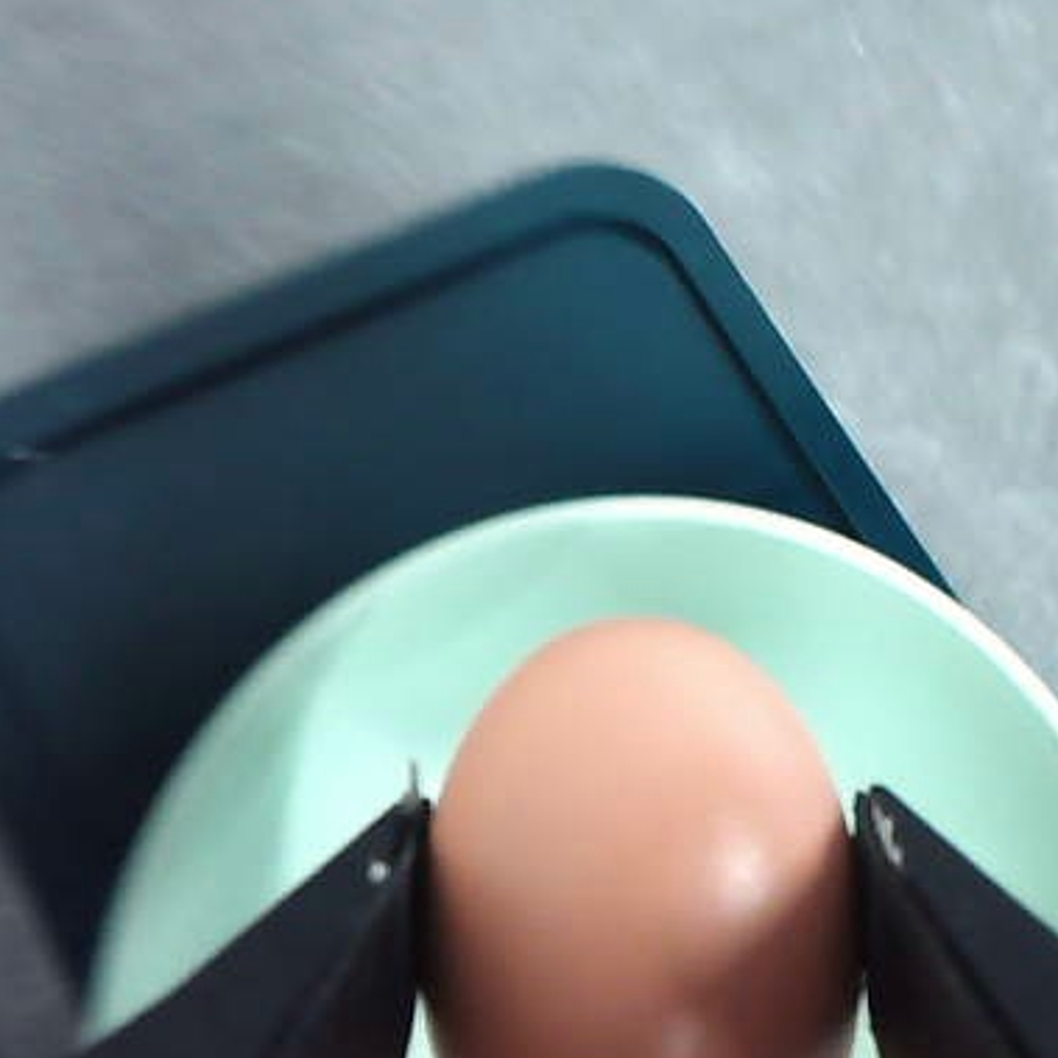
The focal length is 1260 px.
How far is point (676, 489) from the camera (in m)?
0.247
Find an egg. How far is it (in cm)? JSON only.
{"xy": [637, 922], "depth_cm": 10.2}
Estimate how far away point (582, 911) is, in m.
0.104
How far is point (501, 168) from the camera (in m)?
0.270
